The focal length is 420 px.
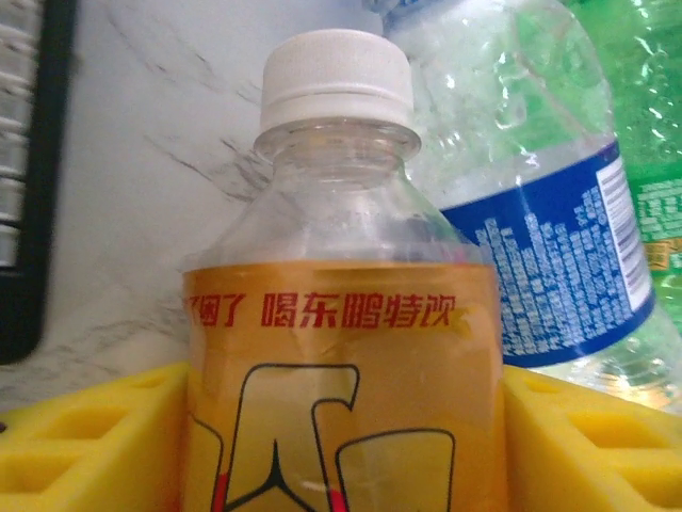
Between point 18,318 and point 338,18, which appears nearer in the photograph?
point 18,318

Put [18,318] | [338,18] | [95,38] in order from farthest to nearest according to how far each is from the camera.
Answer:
[338,18] → [95,38] → [18,318]

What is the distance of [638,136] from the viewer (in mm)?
124

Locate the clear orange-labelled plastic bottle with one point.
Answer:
(341,352)

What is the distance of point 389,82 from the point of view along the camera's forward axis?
77 millimetres

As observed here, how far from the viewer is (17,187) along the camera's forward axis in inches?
2.44

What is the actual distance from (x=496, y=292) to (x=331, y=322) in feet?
0.11

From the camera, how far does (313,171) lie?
0.08 meters

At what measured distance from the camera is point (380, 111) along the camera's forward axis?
75 mm

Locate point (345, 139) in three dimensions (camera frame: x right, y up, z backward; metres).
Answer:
(0.001, 0.021, -0.077)

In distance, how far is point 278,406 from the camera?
0.204ft

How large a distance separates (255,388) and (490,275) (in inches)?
1.75

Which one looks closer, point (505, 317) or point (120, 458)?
point (120, 458)

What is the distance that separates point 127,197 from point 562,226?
9.0cm

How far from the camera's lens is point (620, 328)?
9.2 centimetres

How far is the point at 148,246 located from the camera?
0.09m

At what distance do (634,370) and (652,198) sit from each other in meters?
0.06

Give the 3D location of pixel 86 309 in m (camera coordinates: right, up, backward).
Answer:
(-0.050, -0.011, -0.081)
